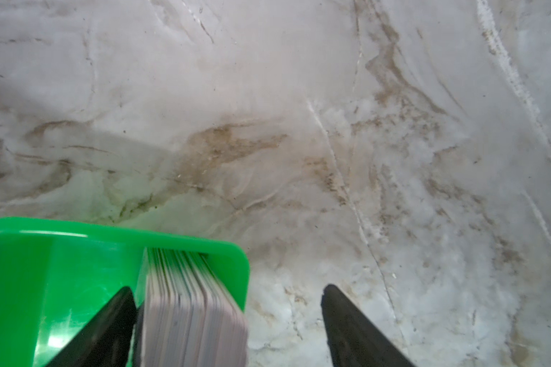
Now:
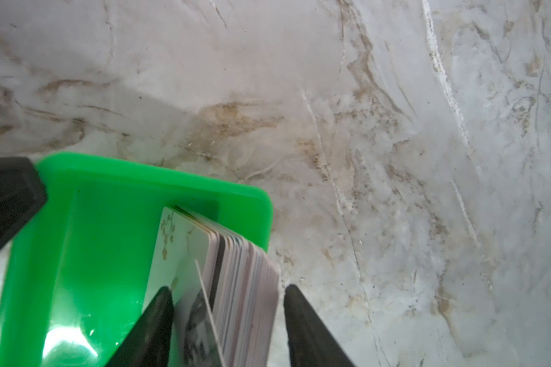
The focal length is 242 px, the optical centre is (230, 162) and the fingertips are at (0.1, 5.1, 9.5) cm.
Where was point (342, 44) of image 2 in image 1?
[357, 40]
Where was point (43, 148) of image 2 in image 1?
[33, 192]
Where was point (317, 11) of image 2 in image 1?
[323, 6]
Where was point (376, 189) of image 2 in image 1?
[412, 210]
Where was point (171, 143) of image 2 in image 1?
[159, 176]
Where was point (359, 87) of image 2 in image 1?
[382, 88]
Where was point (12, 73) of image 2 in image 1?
[2, 121]
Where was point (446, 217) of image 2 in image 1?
[518, 240]
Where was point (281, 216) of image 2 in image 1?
[289, 248]
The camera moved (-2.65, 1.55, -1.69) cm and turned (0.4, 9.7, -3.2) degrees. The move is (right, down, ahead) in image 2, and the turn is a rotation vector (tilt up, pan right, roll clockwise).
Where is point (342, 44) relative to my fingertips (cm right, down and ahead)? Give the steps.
Match in image 1: (357, 40)
Lens distortion: small
With the camera's turn undone = (357, 40) rotated by (-0.4, -9.7, 3.2) degrees = (314, 56)
Parallax in x = 314 - 342 = -28 px
Pixels from centre = 314 - 230 = 84 px
Depth = (focal length * move right - pixels from centre * move ahead) / parallax = (242 * (-2.65) - 84 * (-1.69)) / (-28) = (-641.3 - (-141.96)) / (-28) = -499.34 / (-28) = 17.8 cm
Right of the camera: about 8.3 cm
Down from the camera: about -8.1 cm
From the fingertips = (right, down, depth) - fingertips = (8.3, -8.1, 17.8) - (0.1, 5.1, 9.5) = (8.2, -13.2, 8.3) cm
Between the fingers? no
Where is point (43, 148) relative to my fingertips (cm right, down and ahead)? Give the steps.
Match in image 1: (33, 192)
Lens distortion: small
With the camera's turn undone = (33, 192) rotated by (-0.4, -9.7, 3.2) degrees = (-49, 185)
Parallax in x = -49 - 43 = -92 px
Pixels from centre = -49 - 230 = -279 px
Depth = (focal length * move right - pixels from centre * move ahead) / parallax = (242 * (-2.65) - (-279) * (-1.69)) / (-92) = (-641.3 - 471.51) / (-92) = -1112.81 / (-92) = 12.1 cm
Right of the camera = (x - centre x) * depth / focal length = (43 - 230) * 12.1 / 242 = -9.3 cm
Down from the camera = (y - centre y) * depth / focal length = (148 - 162) * 12.1 / 242 = -0.7 cm
From the fingertips = (right, down, depth) - fingertips = (-9.3, -0.7, 12.1) - (0.1, 5.1, 9.5) = (-9.4, -5.8, 2.6) cm
Between the fingers? no
